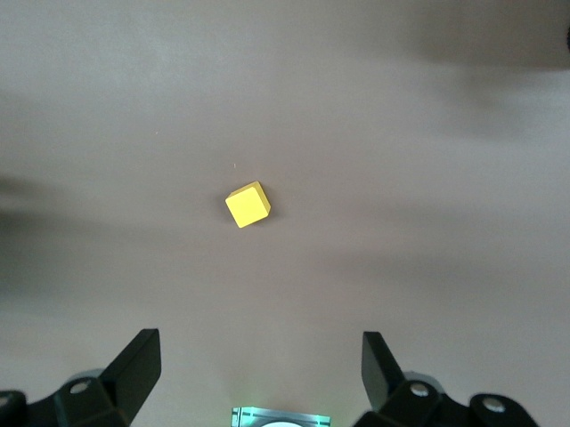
end effector approach offset of the yellow block at pixel (248, 204) (cm)	35.3
the yellow block at pixel (248, 204) L-R distance from jaws (cm; count left as positive)	+4.4
EE vertical move in image to aim at the yellow block at pixel (248, 204)	up
